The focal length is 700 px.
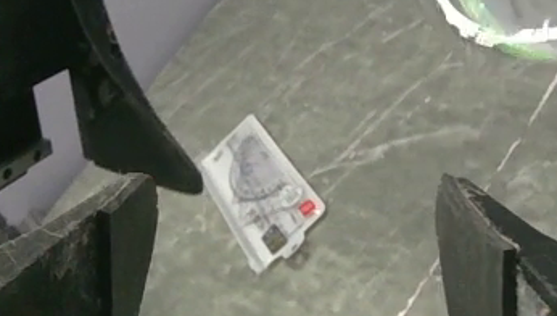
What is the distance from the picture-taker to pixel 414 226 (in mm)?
540

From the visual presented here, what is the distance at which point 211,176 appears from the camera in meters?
0.717

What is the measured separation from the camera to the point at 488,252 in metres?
0.101

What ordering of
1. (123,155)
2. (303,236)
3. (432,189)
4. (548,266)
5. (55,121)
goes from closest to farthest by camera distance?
(548,266) → (123,155) → (432,189) → (303,236) → (55,121)

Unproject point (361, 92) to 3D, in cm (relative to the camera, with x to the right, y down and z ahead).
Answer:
(7.9, -6.2, 65.5)

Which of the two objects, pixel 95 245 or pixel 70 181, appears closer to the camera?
pixel 95 245

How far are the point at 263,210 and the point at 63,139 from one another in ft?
1.139

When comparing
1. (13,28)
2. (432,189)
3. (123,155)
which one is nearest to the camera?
(13,28)

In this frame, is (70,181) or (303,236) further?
(70,181)

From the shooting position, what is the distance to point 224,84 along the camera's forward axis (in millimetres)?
798

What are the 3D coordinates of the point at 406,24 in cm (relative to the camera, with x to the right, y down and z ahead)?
(12.5, -13.0, 66.7)

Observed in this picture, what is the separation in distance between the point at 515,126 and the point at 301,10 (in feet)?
1.084

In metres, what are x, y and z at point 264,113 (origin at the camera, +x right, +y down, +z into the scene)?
(-0.013, -0.047, 0.725)

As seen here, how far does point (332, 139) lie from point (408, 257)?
15.5 centimetres

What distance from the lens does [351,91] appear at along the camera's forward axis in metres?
0.663

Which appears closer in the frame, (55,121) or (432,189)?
(432,189)

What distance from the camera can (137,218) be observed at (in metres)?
0.136

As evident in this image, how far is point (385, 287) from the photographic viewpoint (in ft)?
1.736

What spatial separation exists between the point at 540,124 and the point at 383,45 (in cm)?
19.7

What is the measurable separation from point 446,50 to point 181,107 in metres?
0.340

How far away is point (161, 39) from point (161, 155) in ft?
1.926

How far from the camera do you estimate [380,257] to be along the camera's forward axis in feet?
1.791

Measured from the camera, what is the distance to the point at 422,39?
0.644m
